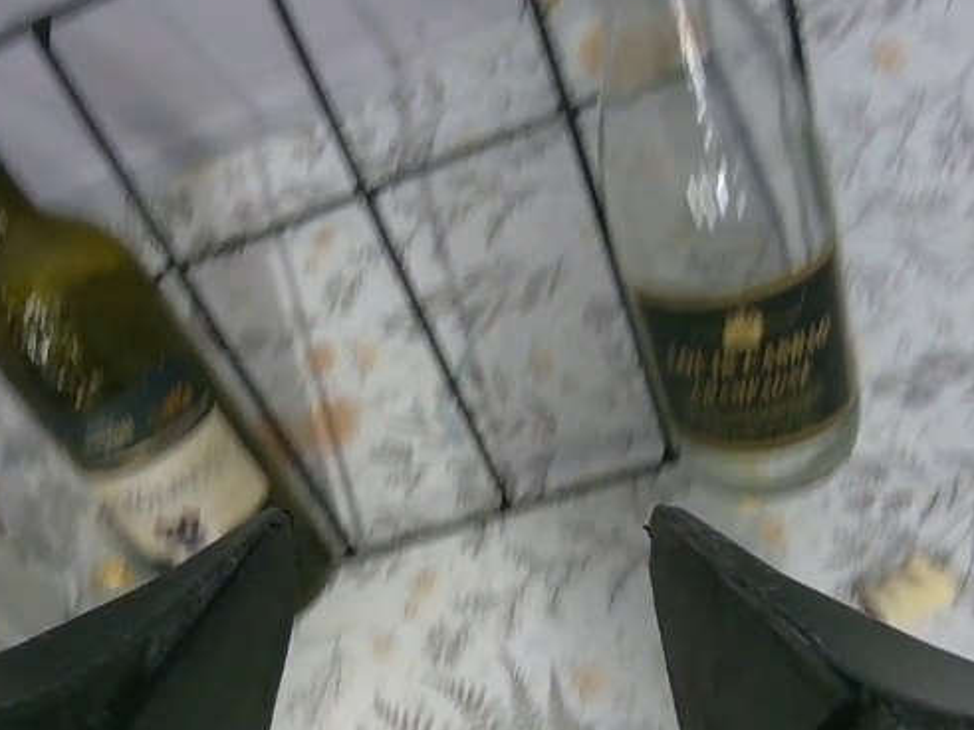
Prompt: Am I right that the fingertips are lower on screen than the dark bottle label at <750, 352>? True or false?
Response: true

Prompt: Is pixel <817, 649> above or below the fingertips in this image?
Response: below

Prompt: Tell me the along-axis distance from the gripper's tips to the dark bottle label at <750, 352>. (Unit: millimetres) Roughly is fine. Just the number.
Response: 142

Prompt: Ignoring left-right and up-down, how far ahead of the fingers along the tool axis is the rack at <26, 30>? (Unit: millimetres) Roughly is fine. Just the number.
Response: 226

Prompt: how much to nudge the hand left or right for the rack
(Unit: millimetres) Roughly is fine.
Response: left: 163

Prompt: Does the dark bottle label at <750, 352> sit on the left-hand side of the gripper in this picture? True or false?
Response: false

